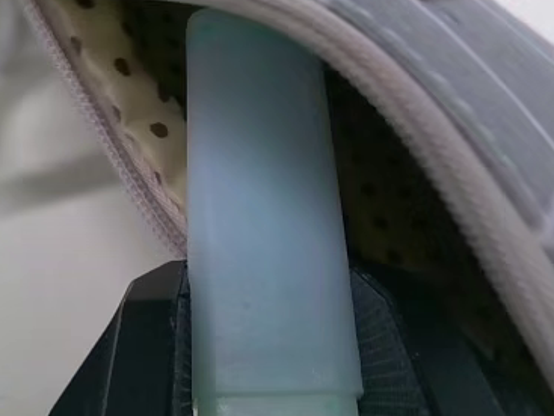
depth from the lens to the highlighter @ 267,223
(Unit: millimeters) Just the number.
85
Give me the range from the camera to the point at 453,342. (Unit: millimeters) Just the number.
69
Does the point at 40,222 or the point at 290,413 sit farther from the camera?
point at 40,222
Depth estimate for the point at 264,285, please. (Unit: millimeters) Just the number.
81
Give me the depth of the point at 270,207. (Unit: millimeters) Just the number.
85
